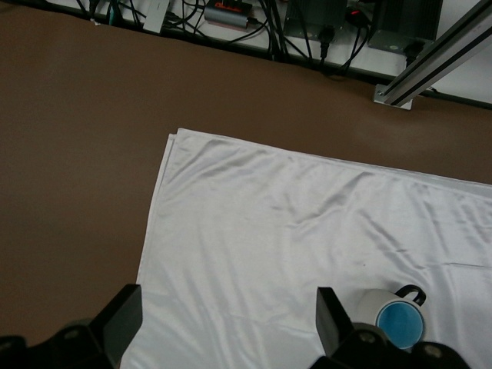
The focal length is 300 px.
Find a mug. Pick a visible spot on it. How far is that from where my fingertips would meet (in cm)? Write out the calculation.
Where the fingertips would meet: pixel (229, 300), depth ≈ 16.4 cm
Mug: pixel (398, 315), depth ≈ 52.3 cm
Ahead = object depth - fingertip depth = 52.3 - 16.4 = 35.9 cm
Right of the fingertips ≈ 27.6 cm
Down from the fingertips ≈ 16.4 cm
Total distance = √(ahead² + right² + down²) = √(35.9² + 27.6² + 16.4²) = 48.2 cm
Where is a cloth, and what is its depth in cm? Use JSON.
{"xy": [255, 226], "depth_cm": 60.0}
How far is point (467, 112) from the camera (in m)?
0.625
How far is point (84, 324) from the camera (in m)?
0.111
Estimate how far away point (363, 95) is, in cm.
62.9
